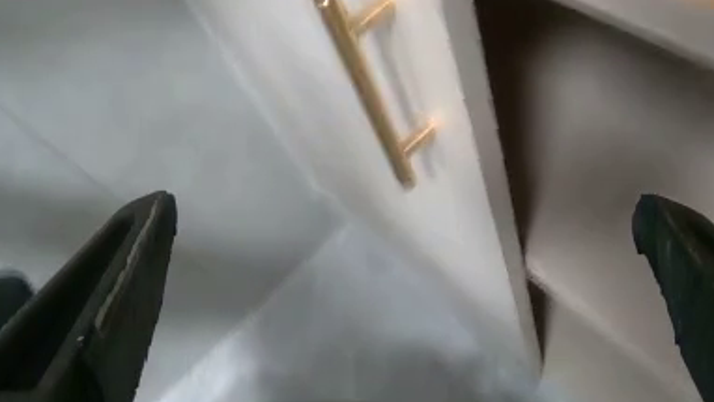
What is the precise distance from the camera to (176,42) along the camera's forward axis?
2.114 ft

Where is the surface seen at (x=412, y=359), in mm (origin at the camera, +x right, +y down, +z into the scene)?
(80, 228, 868)

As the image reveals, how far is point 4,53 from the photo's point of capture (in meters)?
0.55

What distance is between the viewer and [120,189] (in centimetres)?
70.0

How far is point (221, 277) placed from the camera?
2.914 ft

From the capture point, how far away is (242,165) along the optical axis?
79.4cm

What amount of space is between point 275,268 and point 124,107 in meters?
0.38

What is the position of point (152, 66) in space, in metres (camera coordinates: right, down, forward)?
(-0.211, -0.139, 0.644)

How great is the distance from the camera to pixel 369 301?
931mm

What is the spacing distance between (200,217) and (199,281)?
11.5 centimetres

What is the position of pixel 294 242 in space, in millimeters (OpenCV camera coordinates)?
(-94, 64, 937)

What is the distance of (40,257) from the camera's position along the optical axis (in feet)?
2.27

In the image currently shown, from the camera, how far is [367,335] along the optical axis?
912mm

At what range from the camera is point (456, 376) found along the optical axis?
2.722 feet
